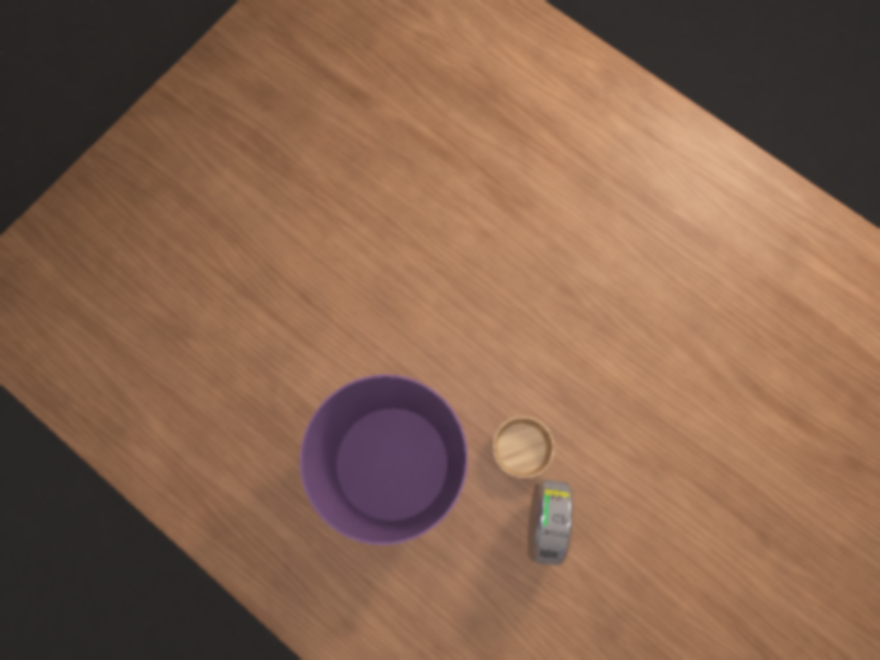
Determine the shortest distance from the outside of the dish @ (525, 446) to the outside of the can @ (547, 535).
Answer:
Approx. 0.9 cm
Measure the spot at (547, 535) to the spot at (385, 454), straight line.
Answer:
Approx. 20.3 cm
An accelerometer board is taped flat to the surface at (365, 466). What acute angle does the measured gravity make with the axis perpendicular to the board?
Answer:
Approx. 0 degrees
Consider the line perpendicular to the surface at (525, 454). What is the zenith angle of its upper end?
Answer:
Approx. 0 degrees
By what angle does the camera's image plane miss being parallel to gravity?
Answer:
Approx. 76 degrees
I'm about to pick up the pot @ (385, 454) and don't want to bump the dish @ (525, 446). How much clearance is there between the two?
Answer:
Approx. 4.6 cm
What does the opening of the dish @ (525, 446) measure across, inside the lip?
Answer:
Approx. 6.3 cm
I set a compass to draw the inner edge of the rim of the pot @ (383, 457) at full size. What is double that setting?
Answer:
Approx. 15.9 cm
